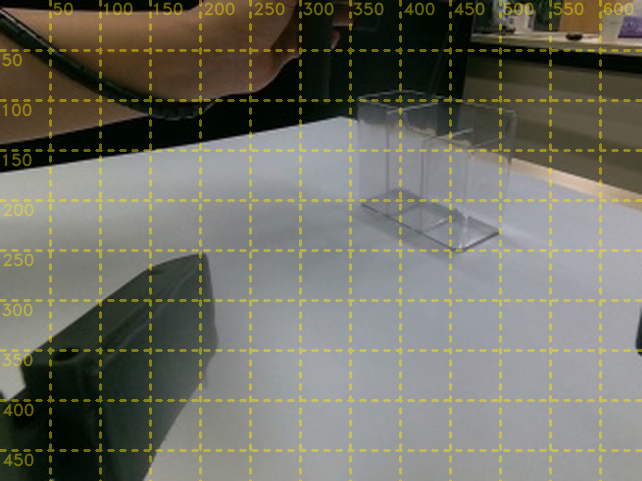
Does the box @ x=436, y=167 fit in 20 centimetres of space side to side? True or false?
True.

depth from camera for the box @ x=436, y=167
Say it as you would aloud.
Thirty-three centimetres.

